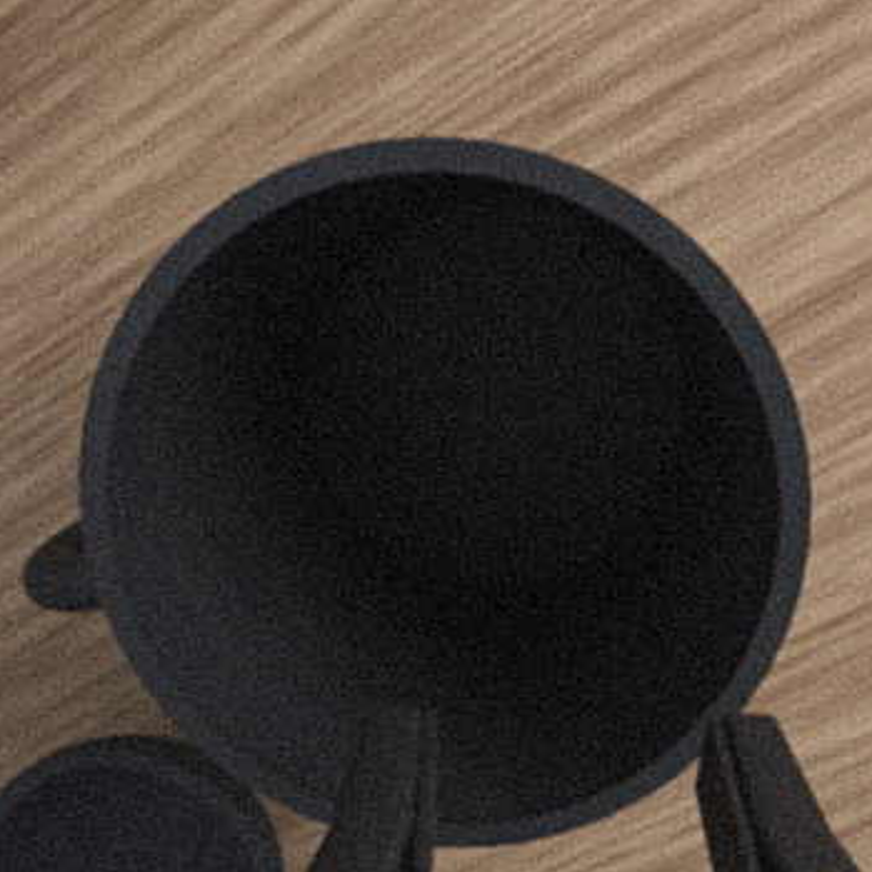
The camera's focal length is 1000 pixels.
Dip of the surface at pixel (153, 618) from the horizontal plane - 90 deg
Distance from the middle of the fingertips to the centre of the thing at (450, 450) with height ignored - 3 cm
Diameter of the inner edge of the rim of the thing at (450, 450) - 9 cm
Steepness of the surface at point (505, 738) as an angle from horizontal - 90 deg
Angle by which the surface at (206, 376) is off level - 89 deg
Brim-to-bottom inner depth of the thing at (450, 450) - 10 cm
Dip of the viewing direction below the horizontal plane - 77 deg
